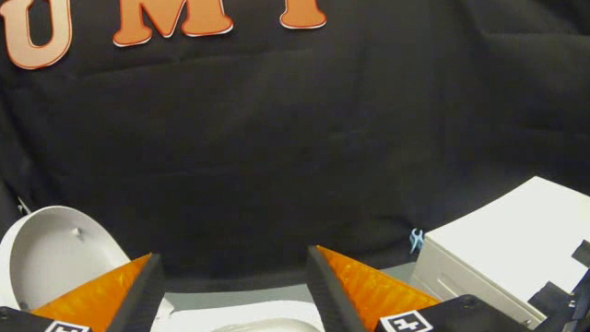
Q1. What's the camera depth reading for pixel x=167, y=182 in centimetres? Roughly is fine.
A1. 99

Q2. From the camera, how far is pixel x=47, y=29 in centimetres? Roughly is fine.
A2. 65

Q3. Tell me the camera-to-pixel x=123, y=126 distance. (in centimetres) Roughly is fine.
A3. 87

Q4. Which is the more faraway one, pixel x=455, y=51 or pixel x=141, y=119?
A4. pixel x=455, y=51

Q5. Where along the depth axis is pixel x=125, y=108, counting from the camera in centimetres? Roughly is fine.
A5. 84

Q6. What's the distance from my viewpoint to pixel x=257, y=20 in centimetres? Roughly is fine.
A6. 88

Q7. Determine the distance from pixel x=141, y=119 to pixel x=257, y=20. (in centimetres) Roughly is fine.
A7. 54

